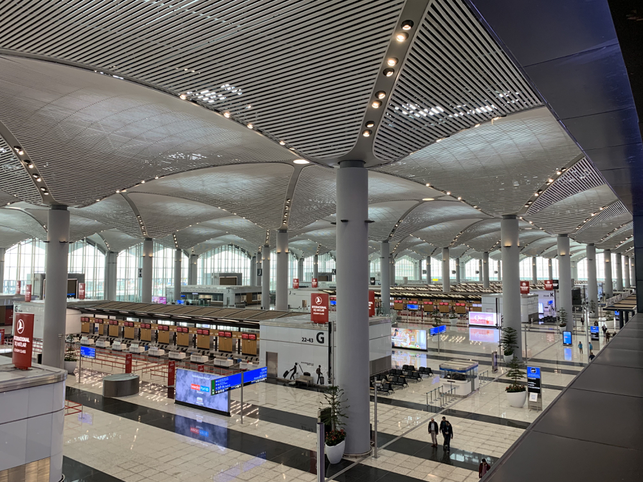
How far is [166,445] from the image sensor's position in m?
12.6

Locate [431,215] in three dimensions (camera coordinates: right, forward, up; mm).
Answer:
(9906, 41031, 2282)

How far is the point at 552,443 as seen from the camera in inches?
104

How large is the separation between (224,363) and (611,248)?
184ft

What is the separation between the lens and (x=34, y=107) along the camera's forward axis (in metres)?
14.8

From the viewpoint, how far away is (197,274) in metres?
70.4

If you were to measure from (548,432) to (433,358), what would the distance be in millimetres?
24190

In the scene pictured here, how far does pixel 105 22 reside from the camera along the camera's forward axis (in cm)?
834

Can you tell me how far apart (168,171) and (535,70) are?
20944 mm

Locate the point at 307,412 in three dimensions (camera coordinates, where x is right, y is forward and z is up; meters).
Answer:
(-0.50, 15.75, -5.91)

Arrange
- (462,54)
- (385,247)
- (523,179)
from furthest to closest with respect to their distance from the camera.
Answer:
(385,247) → (523,179) → (462,54)

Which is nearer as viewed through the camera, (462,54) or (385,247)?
(462,54)

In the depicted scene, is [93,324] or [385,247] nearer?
[93,324]

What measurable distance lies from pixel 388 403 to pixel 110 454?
9.52m

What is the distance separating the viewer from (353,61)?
28.7 feet

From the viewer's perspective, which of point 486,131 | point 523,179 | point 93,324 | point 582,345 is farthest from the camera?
point 93,324

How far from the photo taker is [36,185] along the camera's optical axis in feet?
65.7

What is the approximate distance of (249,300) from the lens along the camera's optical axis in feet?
194

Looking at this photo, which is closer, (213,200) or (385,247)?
(213,200)

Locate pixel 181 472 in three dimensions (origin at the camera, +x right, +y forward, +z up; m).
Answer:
(-3.29, 10.74, -5.44)

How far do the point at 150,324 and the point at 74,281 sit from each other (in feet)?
49.1

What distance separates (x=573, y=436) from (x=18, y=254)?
60153 millimetres

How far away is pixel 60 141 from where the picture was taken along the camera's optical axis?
1725 centimetres
